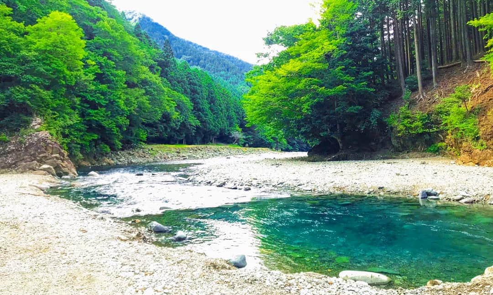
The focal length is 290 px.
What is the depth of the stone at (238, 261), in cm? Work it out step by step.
Edges: (228, 261), (246, 261)
Actual span ≈ 29.0 cm
Span in the image = 246 - 228 = 18 px
Depth = focal length · actual span / span in the image = 290 · 29.0 / 18 = 467.2 cm
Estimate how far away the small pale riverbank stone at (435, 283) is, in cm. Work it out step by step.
Edges: (426, 284), (442, 281)
Actual span ≈ 22.2 cm
Span in the image = √((442 - 426)² + (284 - 281)²) = 16 px
Depth = focal length · actual span / span in the image = 290 · 22.2 / 16 = 402.4 cm
